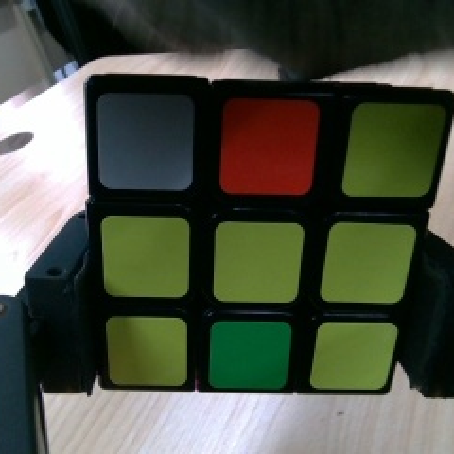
(1) Grasp planning: width of the colour cube at pixel (267, 246), in m? Return JSON.
Solution: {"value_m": 0.062}
(2) Estimate depth: the colour cube at pixel (267, 246). (Unit: m) Return JSON.
Solution: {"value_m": 0.076}
